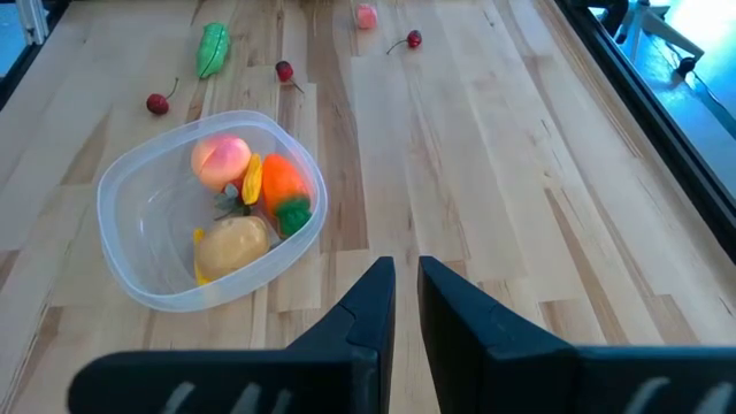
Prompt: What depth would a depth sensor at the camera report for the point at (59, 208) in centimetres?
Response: The point at (59, 208) sits about 35.1 centimeters away.

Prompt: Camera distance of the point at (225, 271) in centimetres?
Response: Depth: 28.0 centimeters.

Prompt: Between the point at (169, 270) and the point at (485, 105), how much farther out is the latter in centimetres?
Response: 12.6 centimeters more distance.

